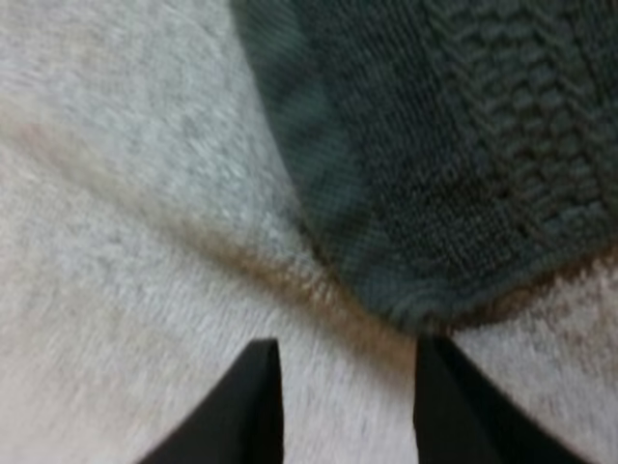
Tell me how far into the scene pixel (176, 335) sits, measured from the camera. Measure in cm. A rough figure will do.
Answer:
approx. 17 centimetres
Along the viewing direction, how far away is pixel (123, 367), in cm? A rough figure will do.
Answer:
approx. 18 centimetres
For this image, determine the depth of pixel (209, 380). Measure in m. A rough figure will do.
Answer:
approx. 0.17 metres
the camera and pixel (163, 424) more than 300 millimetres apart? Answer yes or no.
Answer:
no
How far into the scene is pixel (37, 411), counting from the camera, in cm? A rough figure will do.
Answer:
approx. 19 centimetres
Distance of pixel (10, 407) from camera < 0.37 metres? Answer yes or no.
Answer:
yes
